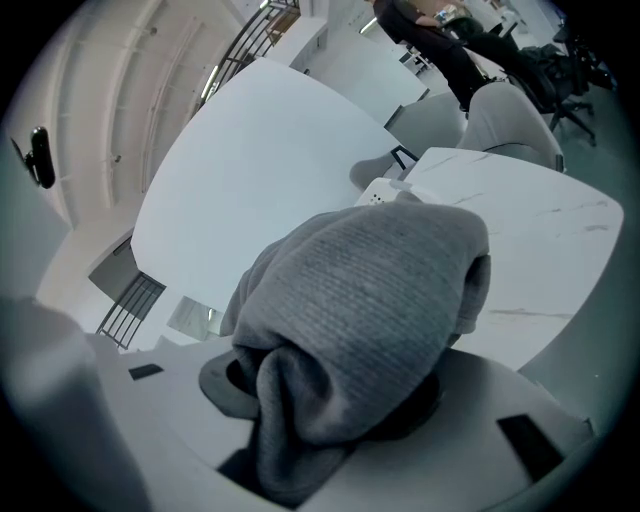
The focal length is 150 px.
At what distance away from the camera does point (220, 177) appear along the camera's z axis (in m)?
1.240

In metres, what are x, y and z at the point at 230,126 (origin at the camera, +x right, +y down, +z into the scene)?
(-0.776, -1.119, 0.968)

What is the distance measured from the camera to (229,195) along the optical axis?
1359 millimetres

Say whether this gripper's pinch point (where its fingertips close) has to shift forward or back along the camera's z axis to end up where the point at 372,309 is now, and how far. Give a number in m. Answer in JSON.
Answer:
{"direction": "back", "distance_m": 0.054}

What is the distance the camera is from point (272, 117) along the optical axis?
3.169ft

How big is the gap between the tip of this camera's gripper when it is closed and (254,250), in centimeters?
187.8

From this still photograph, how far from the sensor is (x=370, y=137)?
1093 mm

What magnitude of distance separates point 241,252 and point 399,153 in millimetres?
2026

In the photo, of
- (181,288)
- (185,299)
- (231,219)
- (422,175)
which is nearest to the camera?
(422,175)

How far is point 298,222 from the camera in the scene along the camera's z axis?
1.576 m

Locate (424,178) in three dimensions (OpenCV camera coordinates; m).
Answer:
(0.409, -0.296, 0.482)

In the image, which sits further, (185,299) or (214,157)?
(185,299)

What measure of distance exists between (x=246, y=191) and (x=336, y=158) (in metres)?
0.913

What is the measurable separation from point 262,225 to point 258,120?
1023 millimetres

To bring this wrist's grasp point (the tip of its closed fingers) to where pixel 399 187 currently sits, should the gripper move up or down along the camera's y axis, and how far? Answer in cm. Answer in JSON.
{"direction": "up", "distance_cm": 19.6}

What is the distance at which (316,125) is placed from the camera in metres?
1.033

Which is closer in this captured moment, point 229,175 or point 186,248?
point 229,175

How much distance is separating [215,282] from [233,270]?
54.1 centimetres

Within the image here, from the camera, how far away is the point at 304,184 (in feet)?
4.374

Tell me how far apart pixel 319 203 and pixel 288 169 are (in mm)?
435

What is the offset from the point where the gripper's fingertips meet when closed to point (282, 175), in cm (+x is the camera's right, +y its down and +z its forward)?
(-33.2, -78.0, 116.9)

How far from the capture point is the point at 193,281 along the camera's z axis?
7.180 feet

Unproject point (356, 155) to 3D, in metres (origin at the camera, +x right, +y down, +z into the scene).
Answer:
(0.330, -0.882, 1.185)

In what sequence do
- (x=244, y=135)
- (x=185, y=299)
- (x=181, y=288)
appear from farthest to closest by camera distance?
(x=185, y=299)
(x=181, y=288)
(x=244, y=135)

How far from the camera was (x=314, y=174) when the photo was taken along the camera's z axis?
1.281 meters

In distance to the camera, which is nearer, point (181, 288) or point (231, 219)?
point (231, 219)

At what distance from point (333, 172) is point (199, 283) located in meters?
2.726
